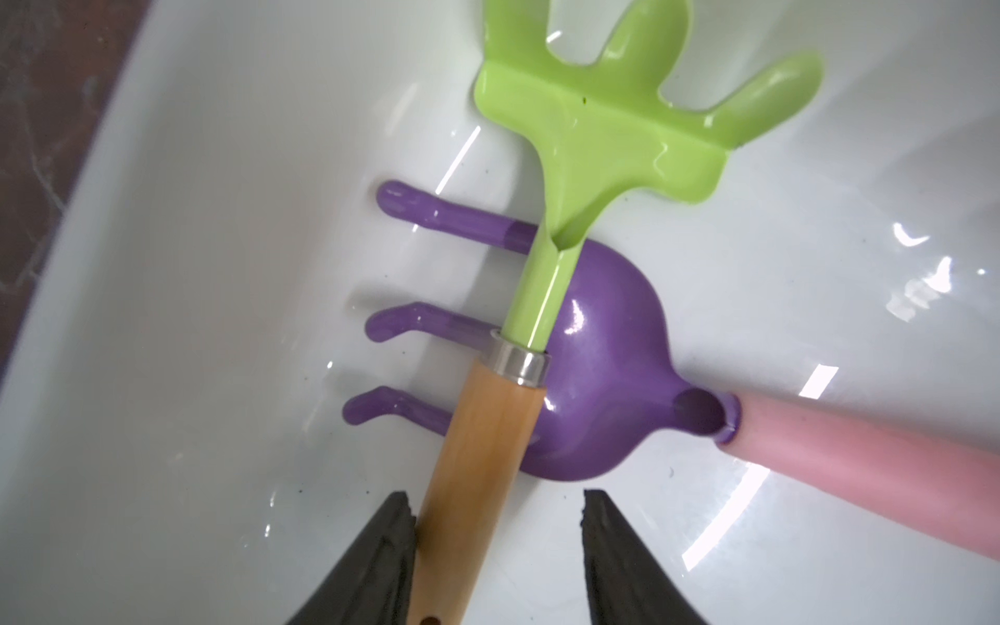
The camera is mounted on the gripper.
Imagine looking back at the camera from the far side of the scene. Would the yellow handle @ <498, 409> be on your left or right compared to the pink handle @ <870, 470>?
right
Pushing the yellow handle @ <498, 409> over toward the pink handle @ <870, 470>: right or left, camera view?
right
